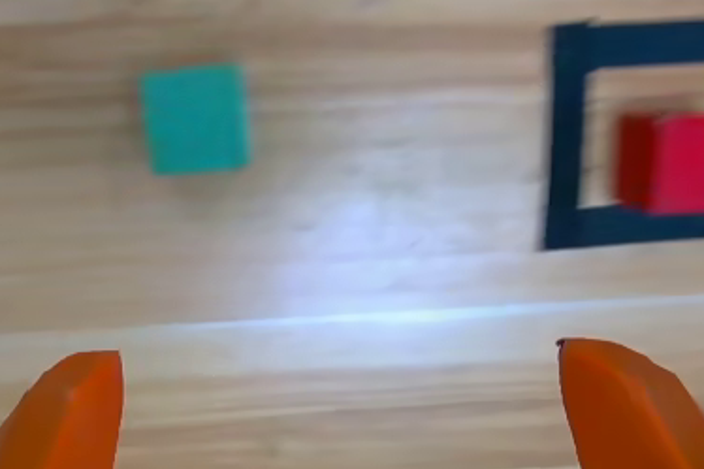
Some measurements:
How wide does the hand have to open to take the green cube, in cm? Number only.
4.3
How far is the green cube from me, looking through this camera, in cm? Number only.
29.5
